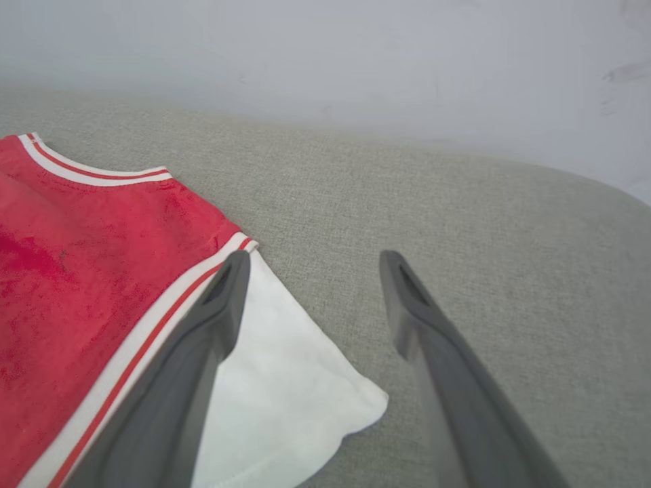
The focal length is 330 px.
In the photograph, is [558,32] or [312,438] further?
[558,32]

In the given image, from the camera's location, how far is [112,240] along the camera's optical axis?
0.657 ft

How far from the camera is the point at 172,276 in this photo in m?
0.187

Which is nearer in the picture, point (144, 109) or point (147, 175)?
point (147, 175)

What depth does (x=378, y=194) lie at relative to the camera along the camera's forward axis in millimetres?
259

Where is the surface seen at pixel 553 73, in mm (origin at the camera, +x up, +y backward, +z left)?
(200, -387, -267)

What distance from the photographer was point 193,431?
0.064 meters

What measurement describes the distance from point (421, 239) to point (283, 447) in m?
0.153

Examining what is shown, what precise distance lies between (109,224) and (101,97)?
21.1 centimetres

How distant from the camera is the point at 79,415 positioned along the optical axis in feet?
0.447

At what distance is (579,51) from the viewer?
0.363 metres

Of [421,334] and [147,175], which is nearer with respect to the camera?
[421,334]

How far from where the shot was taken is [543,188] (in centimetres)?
28.6

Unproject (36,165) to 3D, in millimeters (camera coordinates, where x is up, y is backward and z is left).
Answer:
(62, -245, 228)

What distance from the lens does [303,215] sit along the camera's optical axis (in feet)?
0.780

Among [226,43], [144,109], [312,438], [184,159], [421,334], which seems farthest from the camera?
[226,43]

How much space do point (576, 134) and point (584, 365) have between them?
376 millimetres

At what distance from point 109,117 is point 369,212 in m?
0.268

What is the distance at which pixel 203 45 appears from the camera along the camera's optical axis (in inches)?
17.45

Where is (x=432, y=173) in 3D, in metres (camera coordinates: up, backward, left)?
(0.060, -0.284, -0.091)

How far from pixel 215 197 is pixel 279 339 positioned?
120 millimetres

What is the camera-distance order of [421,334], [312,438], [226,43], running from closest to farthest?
[421,334]
[312,438]
[226,43]

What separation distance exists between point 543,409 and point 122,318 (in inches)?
8.85
